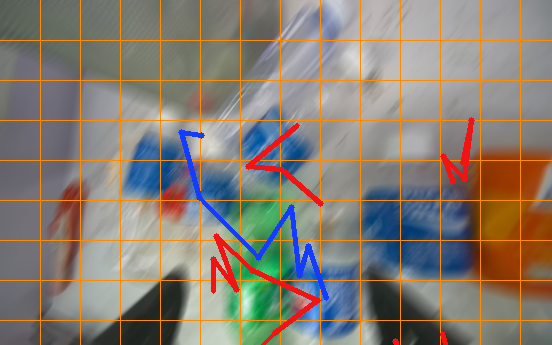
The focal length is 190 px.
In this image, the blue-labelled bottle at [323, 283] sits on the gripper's right.
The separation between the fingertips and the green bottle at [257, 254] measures 3 in.
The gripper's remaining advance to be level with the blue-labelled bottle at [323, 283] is 1 in.
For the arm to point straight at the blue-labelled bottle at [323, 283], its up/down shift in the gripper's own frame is 2 in down.
